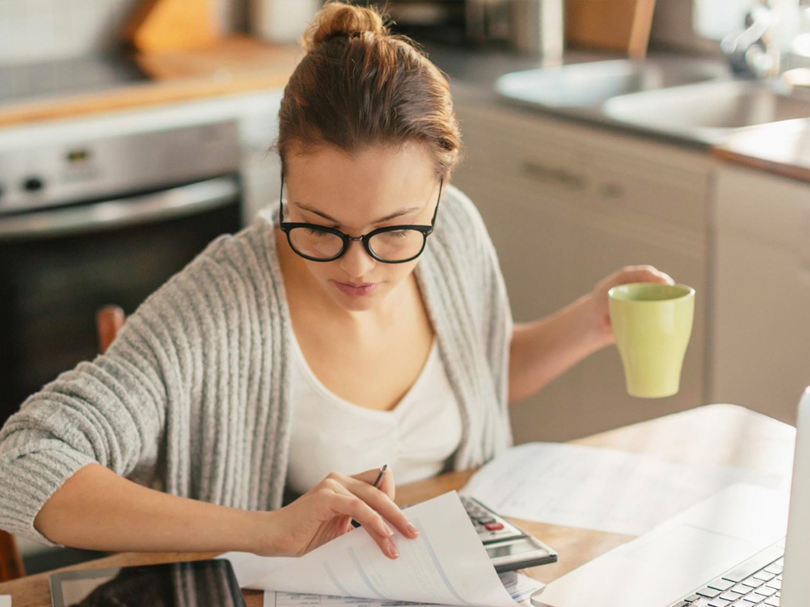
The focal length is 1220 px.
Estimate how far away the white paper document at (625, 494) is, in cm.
141.0
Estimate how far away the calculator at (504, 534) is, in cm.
124.1
